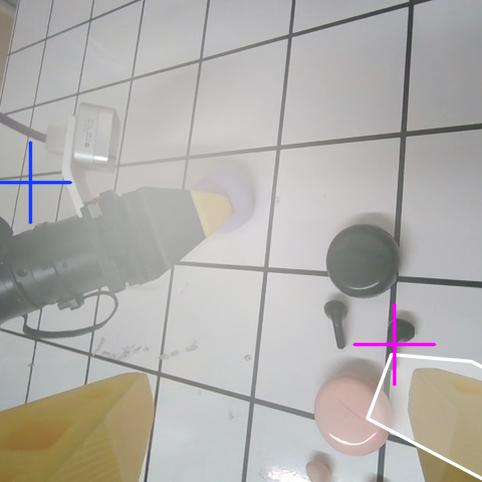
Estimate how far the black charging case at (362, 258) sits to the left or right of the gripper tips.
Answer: right by 5.6 cm
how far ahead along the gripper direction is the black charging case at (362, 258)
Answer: 15.8 cm
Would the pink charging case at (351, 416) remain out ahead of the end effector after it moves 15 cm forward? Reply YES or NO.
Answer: NO
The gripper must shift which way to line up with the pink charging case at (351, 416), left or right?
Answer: right
